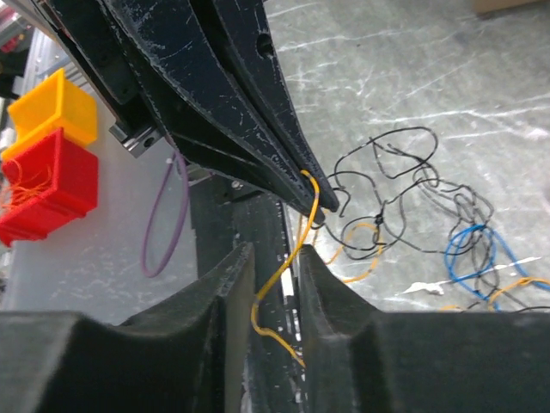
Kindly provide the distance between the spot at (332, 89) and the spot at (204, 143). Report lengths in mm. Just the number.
345

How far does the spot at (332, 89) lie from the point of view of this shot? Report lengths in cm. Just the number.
47.3

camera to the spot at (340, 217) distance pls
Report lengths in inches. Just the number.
15.8

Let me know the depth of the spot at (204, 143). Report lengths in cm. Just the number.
16.8

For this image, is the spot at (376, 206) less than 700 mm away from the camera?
yep

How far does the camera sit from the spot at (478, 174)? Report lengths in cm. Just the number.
35.1

